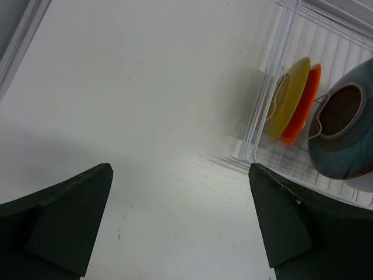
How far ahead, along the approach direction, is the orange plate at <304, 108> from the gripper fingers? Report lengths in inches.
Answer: 6.4
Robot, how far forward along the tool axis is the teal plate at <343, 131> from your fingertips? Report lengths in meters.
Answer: 0.146
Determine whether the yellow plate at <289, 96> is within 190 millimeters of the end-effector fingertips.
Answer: no
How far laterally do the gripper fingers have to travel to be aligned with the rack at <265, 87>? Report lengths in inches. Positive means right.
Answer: +6.5
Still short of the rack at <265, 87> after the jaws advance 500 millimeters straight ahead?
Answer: no
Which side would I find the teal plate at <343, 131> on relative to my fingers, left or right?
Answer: right
